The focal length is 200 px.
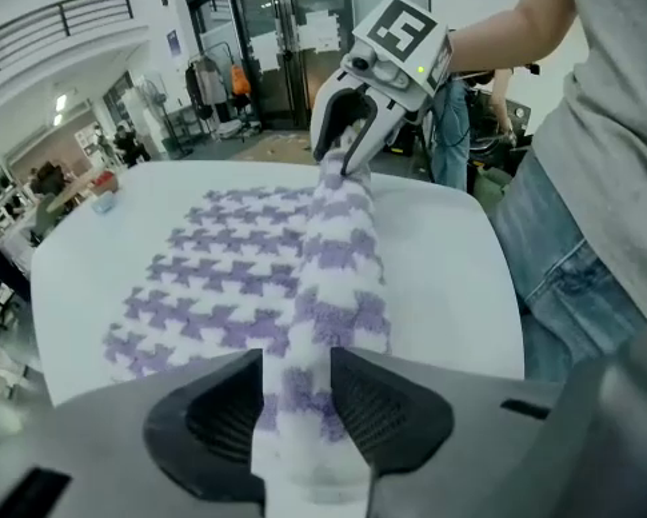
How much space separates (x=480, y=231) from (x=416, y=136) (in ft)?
8.017

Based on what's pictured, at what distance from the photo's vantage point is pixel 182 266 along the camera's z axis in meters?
0.223

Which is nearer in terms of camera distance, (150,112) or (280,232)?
(280,232)

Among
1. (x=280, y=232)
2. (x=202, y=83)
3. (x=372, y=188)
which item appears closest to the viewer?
(x=280, y=232)

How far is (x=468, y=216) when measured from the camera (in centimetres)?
27.9

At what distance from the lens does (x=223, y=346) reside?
0.163 meters

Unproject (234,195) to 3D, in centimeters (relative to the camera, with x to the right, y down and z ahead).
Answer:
(-15.7, -11.3, 32.4)

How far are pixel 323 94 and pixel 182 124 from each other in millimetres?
4108

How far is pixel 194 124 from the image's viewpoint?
2.659m

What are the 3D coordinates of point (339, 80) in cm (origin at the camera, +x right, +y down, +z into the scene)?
(2.5, -20.7, 18.8)

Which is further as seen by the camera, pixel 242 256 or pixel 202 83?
pixel 202 83

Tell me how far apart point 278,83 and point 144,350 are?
3546 millimetres

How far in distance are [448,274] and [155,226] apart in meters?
0.453

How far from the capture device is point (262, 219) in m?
0.273

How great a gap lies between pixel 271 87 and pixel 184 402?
3.642m

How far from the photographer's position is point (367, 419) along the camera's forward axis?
8.2 cm

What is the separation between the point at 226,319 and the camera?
179mm

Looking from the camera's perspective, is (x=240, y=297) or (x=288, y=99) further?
(x=288, y=99)

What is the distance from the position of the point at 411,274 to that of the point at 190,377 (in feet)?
0.704

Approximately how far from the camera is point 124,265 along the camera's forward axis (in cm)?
22.9

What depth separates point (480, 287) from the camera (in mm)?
201

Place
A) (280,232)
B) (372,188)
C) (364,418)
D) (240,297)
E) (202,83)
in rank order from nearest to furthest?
(364,418) < (240,297) < (280,232) < (372,188) < (202,83)

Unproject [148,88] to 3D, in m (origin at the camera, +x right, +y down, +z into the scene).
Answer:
(-2.886, -2.929, 1.988)
